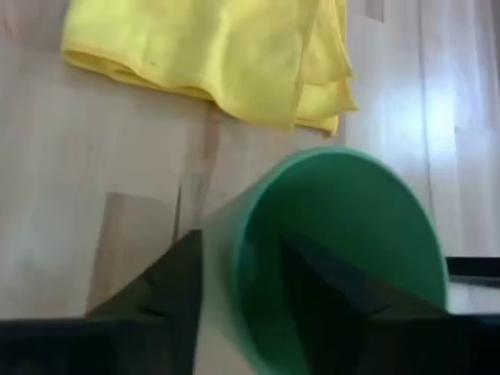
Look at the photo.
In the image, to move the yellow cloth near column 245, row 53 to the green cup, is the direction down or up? down
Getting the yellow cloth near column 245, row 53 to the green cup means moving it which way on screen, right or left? right
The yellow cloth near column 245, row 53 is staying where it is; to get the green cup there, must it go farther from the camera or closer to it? farther
